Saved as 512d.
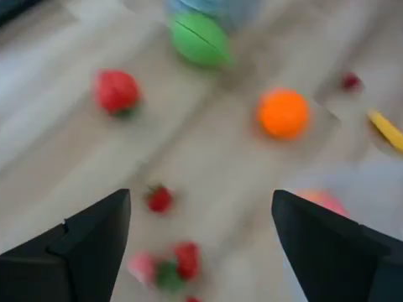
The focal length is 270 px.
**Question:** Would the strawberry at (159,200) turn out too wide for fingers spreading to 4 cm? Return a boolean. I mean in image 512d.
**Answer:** False

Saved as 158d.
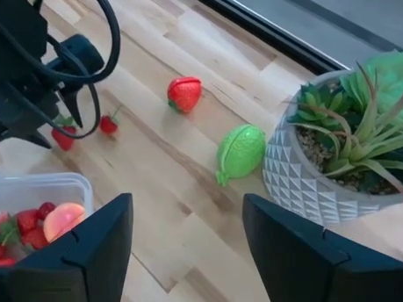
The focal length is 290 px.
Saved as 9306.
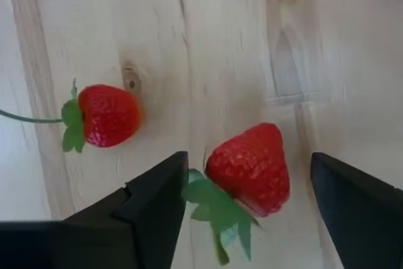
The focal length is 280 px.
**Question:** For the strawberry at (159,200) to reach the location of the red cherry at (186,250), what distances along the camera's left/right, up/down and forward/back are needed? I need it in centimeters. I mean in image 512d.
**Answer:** Right 2.4 cm, down 4.0 cm, back 1.9 cm

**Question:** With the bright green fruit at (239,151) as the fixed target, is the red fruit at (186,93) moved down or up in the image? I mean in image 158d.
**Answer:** Down

